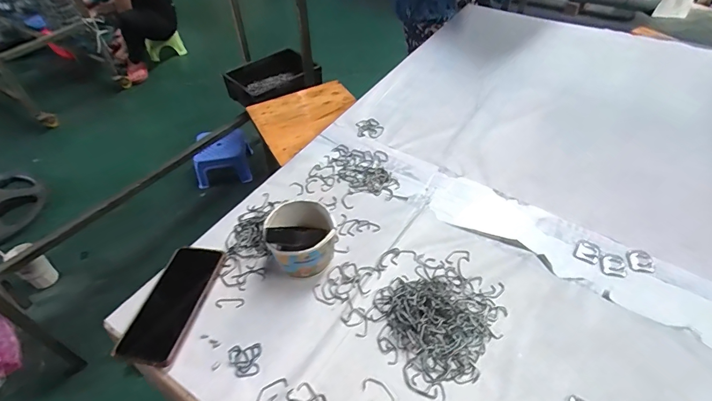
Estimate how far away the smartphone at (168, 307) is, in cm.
53.1
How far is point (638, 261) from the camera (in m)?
0.566
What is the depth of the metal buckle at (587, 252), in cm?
58.2
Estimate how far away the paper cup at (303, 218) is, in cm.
55.6
